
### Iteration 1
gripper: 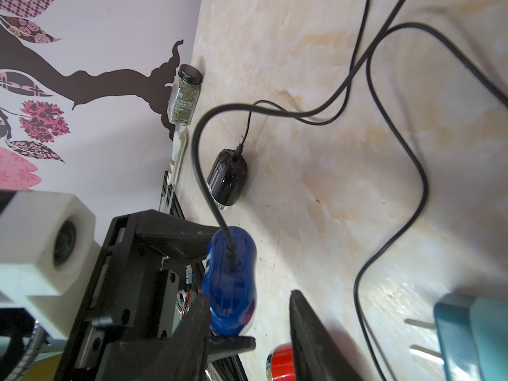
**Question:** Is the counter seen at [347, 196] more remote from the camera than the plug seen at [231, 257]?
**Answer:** yes

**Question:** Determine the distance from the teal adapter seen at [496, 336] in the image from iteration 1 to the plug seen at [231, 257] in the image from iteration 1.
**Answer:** approximately 11.3 cm

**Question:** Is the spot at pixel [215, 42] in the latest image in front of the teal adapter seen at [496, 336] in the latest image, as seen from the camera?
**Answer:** no


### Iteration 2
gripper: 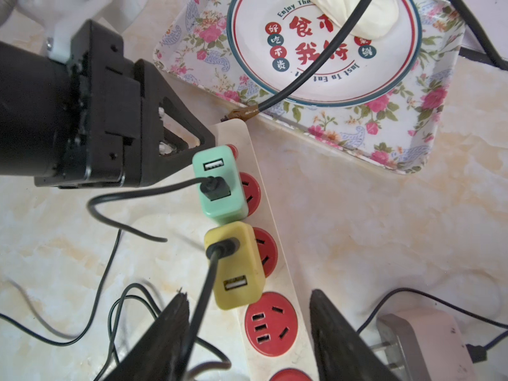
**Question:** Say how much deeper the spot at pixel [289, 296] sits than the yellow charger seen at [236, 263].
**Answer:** approximately 4.2 cm


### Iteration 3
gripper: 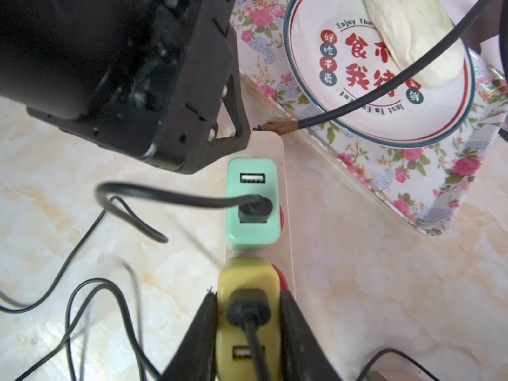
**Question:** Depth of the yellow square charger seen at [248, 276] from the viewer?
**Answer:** approximately 8.3 cm

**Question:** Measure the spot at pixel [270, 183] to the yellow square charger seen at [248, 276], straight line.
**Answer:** approximately 4.0 cm

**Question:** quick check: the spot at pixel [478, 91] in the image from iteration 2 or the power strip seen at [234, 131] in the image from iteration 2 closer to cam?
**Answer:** the power strip seen at [234, 131] in the image from iteration 2


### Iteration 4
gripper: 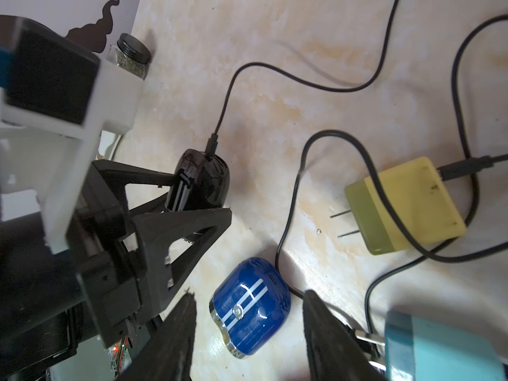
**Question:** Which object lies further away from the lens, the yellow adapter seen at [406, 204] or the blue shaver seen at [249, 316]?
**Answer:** the blue shaver

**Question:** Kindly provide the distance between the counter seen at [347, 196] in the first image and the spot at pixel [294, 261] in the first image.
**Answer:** approximately 8.0 cm

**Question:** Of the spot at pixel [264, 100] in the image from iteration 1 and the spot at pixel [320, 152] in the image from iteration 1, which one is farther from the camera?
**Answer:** the spot at pixel [264, 100] in the image from iteration 1

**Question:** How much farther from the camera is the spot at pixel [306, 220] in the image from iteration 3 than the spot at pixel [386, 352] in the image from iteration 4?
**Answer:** 6.6 cm

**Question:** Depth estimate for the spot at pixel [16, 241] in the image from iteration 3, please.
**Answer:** approximately 15.4 cm

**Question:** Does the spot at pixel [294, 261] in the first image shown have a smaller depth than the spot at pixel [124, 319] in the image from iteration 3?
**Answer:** no

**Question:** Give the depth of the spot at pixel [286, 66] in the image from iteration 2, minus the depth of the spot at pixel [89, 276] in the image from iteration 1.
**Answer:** 9.6 cm

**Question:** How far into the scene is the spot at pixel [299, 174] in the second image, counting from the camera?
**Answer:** approximately 21.4 cm

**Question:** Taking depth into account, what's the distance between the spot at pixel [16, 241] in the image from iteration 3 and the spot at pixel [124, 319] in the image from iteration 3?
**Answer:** approximately 9.6 cm

